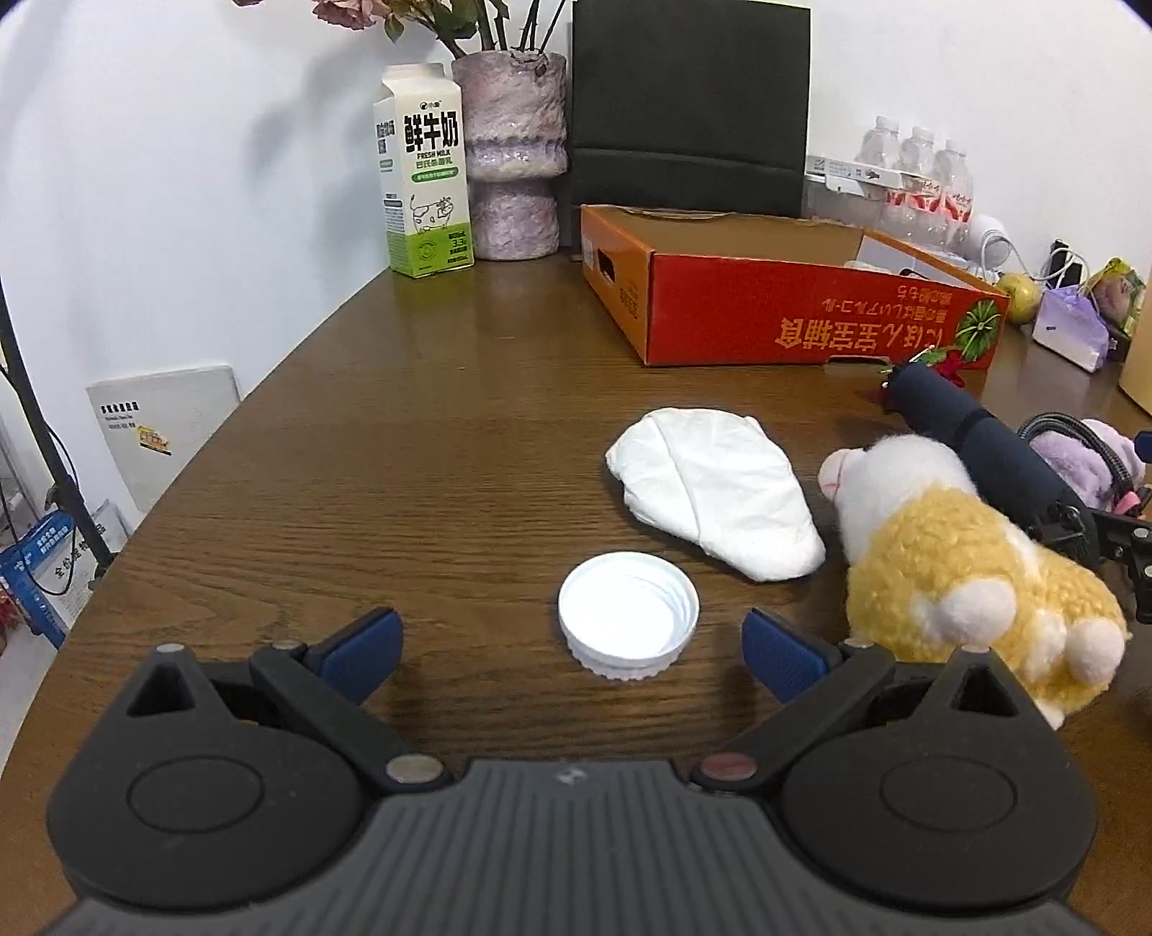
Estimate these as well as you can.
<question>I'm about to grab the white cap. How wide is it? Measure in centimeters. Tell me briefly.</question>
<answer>For the white cap, the width is 4.1 centimetres.</answer>
